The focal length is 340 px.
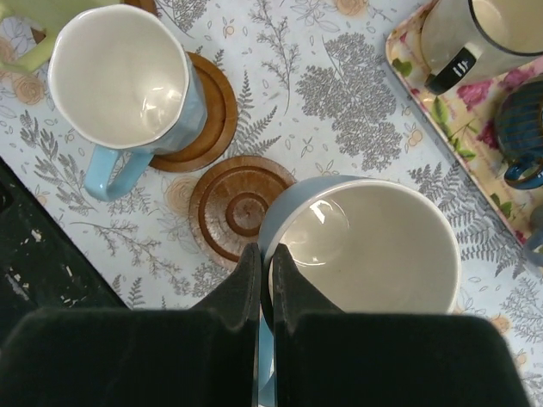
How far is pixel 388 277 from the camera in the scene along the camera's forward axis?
0.18m

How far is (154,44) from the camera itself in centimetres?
22.3

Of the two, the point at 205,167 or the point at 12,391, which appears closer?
the point at 12,391

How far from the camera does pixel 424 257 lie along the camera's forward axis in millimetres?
160

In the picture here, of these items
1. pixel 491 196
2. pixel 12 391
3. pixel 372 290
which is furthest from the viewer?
pixel 491 196

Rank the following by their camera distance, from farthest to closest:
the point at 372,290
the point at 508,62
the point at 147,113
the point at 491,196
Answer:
the point at 491,196
the point at 147,113
the point at 508,62
the point at 372,290

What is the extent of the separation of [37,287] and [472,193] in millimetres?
436

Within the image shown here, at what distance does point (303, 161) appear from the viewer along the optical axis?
1.063 feet

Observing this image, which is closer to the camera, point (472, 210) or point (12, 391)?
point (12, 391)

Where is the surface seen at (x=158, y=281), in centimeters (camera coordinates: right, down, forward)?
(-11.0, 7.6, 32.7)

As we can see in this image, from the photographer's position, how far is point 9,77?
31.1cm

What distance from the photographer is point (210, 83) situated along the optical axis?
30.7cm

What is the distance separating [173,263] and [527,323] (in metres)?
0.36

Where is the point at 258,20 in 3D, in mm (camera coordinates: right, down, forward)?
(-12, -170, 314)

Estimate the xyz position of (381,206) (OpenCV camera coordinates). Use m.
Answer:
(0.057, 0.002, 0.175)

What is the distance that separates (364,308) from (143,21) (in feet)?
0.68

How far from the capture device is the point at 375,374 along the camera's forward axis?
0.098 feet

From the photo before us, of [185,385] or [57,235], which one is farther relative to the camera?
[57,235]

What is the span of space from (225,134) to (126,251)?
0.483 ft

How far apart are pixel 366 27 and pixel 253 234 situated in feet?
0.73

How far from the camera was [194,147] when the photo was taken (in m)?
0.31

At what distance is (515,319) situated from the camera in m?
0.34

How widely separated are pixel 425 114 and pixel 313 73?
11.0 centimetres
